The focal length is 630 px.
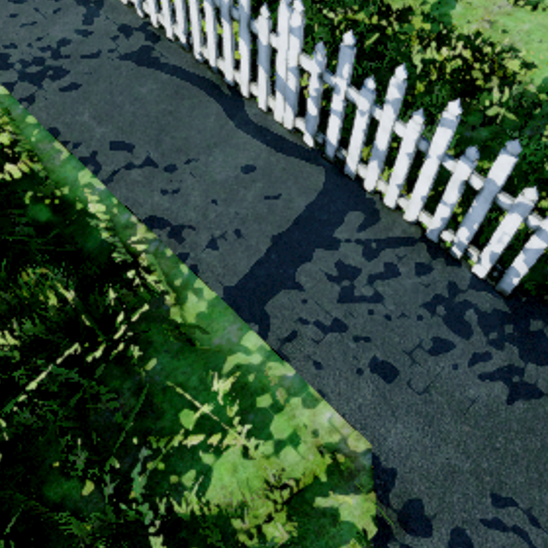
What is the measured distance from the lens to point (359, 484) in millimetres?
3366

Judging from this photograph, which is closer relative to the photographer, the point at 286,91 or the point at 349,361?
the point at 349,361

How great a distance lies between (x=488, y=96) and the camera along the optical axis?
4406mm

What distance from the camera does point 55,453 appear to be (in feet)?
11.2

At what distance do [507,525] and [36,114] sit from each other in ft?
12.6

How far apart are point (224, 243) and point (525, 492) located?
6.91 feet

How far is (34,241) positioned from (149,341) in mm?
989

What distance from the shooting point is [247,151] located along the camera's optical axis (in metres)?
4.25

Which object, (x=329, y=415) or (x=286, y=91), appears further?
(x=286, y=91)

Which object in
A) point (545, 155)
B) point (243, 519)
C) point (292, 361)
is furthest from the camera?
point (545, 155)

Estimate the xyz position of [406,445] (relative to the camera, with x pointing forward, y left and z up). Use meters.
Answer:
(3.44, -0.68, -0.87)

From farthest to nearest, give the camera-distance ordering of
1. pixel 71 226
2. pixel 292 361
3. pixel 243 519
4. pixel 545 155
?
pixel 545 155
pixel 71 226
pixel 292 361
pixel 243 519

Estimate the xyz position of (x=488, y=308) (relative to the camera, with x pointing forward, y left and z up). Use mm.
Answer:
(3791, -1260, -179)

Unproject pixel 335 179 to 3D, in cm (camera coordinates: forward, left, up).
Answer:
(417, -41, 65)

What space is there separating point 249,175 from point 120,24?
5.94 ft

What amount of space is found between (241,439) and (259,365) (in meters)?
0.43

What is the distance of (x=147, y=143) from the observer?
426 cm

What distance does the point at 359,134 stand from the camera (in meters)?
3.77

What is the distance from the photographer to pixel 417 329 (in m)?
3.72

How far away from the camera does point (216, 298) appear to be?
3.78m

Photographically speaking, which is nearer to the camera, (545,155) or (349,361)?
(349,361)

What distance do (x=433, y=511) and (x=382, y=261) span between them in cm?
139

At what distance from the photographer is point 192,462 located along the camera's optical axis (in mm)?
3401
